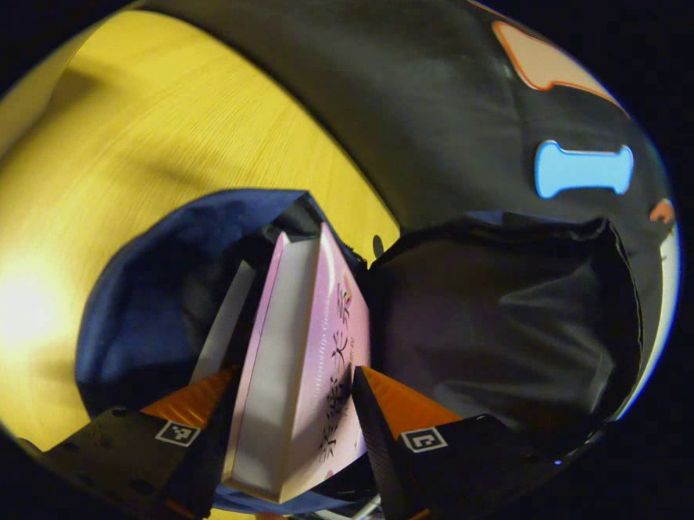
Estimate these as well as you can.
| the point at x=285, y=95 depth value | 271 millimetres |
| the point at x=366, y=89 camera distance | 249 millimetres |
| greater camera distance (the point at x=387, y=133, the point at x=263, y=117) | The point at x=387, y=133 |
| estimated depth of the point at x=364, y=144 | 356 millimetres |
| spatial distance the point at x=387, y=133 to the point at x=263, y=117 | 177 millimetres |
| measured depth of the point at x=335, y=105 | 284 millimetres |
